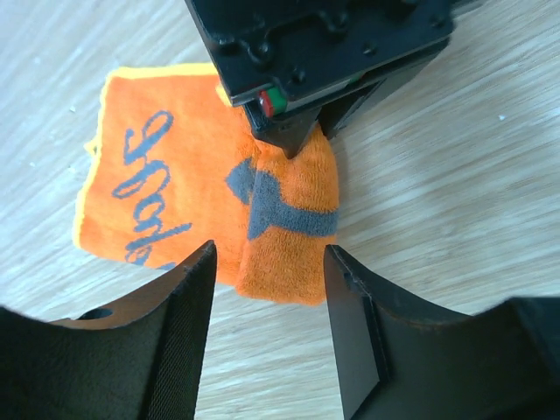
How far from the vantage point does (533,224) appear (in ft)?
0.50

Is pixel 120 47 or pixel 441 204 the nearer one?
pixel 441 204

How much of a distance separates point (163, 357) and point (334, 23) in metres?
0.09

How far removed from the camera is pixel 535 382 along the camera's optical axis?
35mm

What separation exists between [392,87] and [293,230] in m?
0.09

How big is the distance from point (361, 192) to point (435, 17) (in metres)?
0.10

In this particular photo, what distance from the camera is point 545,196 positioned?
0.15 meters

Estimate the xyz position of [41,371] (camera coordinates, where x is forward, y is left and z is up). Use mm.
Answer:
(41, 29, -19)

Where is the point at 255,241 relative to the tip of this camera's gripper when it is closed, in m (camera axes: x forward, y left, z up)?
(0.039, 0.011, 0.002)

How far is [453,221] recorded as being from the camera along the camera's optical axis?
0.544 ft

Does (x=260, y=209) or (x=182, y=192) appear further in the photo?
(x=182, y=192)

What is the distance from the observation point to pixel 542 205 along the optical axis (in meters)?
0.15

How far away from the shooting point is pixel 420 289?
0.17 meters

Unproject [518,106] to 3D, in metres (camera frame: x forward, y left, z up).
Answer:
(0.151, -0.106, 0.047)

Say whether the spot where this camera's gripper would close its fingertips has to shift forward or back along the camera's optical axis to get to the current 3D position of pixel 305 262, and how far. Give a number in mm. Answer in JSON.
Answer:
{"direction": "forward", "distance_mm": 33}

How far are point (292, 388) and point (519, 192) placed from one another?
0.17m

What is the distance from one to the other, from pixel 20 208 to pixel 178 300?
35.1 cm

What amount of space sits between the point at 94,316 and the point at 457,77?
0.17 meters

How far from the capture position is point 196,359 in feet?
0.36

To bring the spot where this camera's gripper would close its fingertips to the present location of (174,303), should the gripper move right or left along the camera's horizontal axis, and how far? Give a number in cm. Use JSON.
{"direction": "left", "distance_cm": 2.3}

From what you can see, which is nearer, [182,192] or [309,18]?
[309,18]

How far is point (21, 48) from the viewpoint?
0.33 metres

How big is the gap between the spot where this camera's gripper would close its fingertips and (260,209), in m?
0.04

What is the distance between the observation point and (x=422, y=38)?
8.8 centimetres

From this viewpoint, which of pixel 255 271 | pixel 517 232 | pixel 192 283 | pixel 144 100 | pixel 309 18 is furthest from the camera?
pixel 144 100

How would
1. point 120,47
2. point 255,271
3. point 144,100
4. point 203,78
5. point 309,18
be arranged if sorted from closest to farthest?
1. point 309,18
2. point 255,271
3. point 203,78
4. point 144,100
5. point 120,47

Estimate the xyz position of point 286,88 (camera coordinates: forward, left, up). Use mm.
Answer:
(84, -1, 30)
